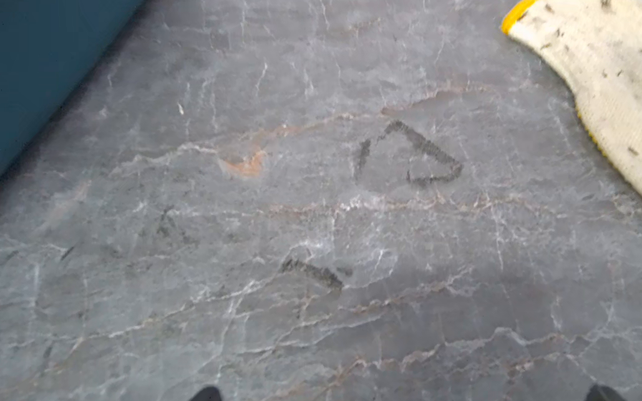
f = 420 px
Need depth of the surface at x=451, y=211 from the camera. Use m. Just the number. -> 0.174
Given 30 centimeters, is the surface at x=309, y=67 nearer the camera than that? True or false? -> True
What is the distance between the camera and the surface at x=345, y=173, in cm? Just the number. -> 19.1
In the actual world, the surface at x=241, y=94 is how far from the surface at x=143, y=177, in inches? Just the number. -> 2.3
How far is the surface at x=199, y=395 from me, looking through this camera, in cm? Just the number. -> 10.0
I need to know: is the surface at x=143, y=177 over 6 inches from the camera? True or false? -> True
